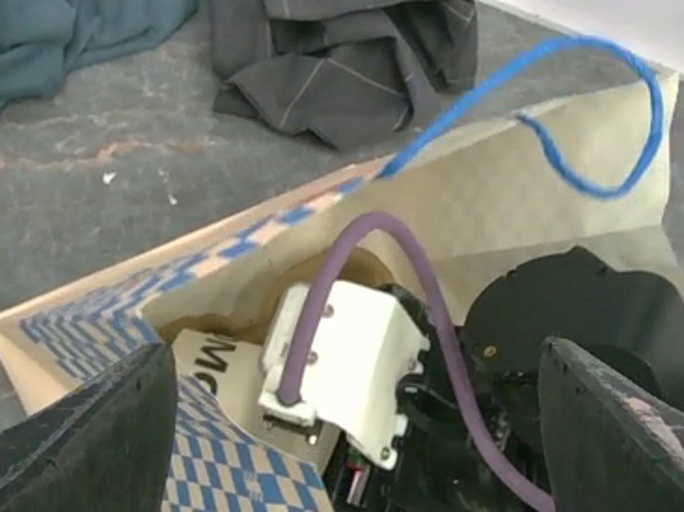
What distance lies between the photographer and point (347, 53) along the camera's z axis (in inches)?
25.23

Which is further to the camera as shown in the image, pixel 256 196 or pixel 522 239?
pixel 256 196

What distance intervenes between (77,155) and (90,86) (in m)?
0.062

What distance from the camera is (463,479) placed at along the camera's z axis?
33.7 cm

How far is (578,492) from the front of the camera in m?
0.119

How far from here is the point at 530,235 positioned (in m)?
0.340

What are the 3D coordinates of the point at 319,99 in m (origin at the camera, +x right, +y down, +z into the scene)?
(-0.017, -0.125, 0.645)

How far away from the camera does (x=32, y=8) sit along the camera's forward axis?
1.790 feet

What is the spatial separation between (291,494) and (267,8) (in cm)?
45.9

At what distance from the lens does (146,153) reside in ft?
1.977

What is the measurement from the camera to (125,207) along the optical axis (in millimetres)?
578

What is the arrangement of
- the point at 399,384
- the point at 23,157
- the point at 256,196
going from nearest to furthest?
the point at 399,384 → the point at 23,157 → the point at 256,196

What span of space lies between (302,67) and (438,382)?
1.197ft

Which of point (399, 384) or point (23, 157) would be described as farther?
point (23, 157)

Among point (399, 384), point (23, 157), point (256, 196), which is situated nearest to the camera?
point (399, 384)

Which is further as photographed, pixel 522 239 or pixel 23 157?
pixel 23 157

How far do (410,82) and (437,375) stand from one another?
1.135 ft

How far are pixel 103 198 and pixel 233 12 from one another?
0.603 feet

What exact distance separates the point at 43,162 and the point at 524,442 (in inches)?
16.37

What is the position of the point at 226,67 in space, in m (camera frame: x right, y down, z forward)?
(-0.090, -0.148, 0.638)

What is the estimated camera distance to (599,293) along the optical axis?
259 millimetres

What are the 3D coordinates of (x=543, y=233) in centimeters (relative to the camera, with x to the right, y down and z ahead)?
(8.5, -0.9, 33.9)

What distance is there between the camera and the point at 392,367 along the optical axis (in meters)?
0.329
